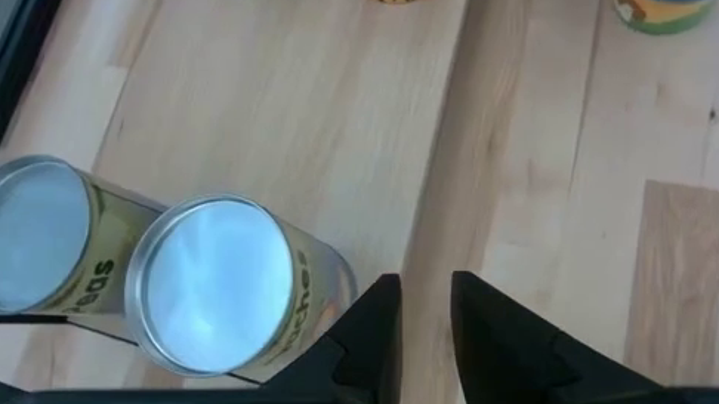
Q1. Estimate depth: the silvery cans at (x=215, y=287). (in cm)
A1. 18.1 cm, roughly.

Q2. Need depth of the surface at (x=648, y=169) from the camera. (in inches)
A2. The surface at (x=648, y=169) sits about 11.3 in away.

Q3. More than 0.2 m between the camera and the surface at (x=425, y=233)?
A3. yes

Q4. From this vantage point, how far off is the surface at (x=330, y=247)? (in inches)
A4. Roughly 10.5 in from the viewpoint.

